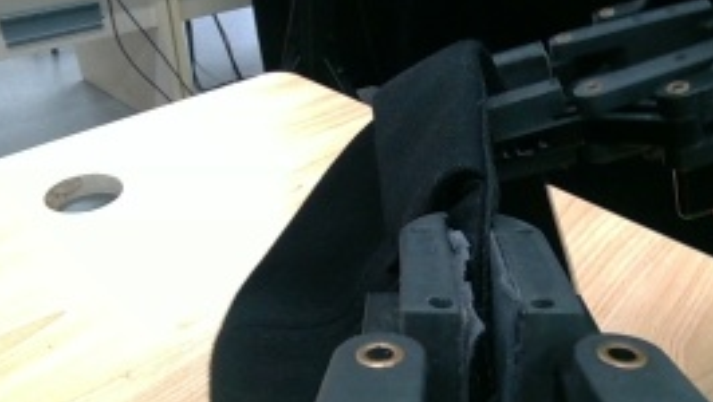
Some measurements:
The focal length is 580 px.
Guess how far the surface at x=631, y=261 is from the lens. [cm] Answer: Roughly 36.8 centimetres.
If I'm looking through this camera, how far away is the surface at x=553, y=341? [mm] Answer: Depth: 76 millimetres.
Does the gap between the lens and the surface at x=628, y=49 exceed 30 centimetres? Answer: No.
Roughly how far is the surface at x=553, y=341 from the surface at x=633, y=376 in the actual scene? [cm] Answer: Just about 1.4 centimetres.
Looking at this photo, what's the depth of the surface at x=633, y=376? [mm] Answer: 63 millimetres, roughly.
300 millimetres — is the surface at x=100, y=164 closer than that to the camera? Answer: No.
